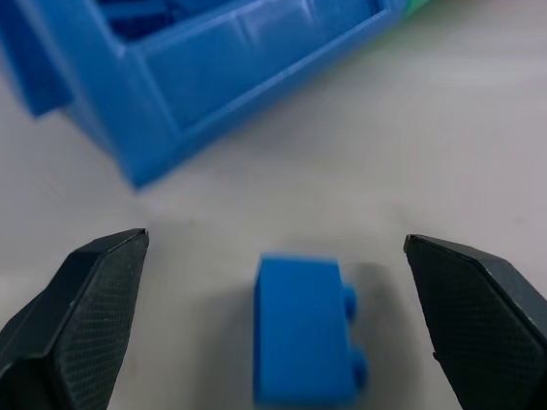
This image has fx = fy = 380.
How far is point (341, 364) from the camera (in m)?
0.08
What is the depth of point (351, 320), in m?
0.10
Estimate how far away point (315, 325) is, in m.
0.08
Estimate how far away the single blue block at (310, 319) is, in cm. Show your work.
Actual size ≈ 3.3 cm
Opposite edges: (310, 258), (310, 407)
Apparent size = 407 − 258 = 149 px
Distance = focal length × actual size ÷ apparent size = 380 × 3.3 ÷ 149 = 8.4 cm
